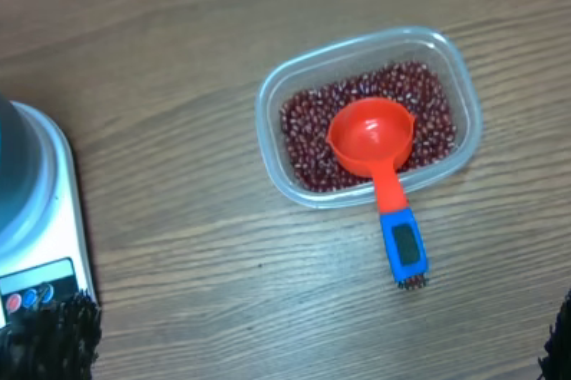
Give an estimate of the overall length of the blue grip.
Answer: Around 41 millimetres
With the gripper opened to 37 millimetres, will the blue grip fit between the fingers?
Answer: Yes
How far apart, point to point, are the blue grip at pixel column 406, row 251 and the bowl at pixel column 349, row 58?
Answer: Around 155 millimetres
